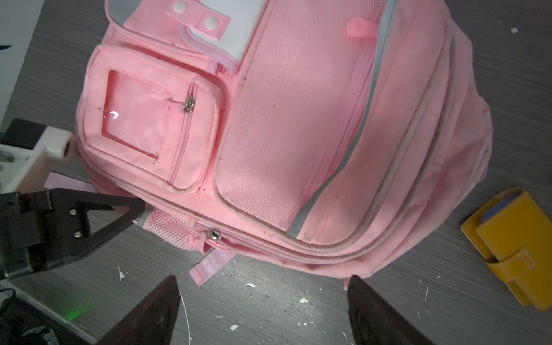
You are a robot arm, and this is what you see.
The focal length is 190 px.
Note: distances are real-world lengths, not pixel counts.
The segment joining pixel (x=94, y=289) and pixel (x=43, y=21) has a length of 452 millimeters.
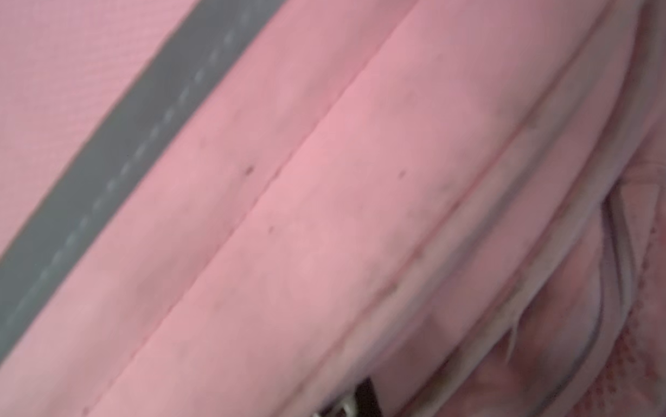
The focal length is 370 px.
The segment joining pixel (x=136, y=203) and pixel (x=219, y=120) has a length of 20 millimeters.
